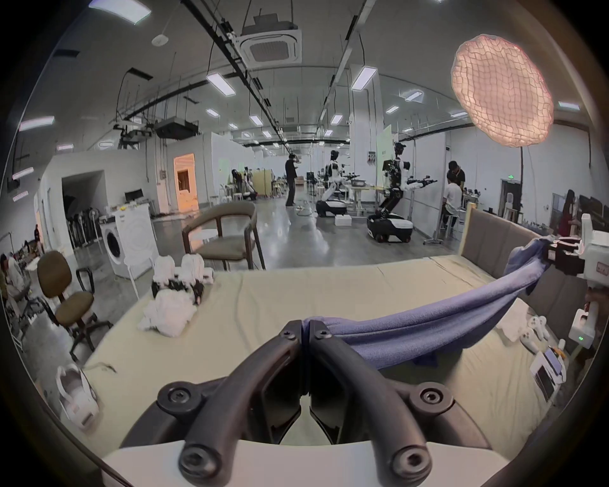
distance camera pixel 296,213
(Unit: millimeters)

4612 millimeters

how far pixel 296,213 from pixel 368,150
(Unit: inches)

127.7 inches

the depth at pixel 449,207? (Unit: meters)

2.548 meters

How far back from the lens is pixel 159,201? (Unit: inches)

211.9 inches

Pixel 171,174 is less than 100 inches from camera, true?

No

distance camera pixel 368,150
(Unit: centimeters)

513.4 centimeters

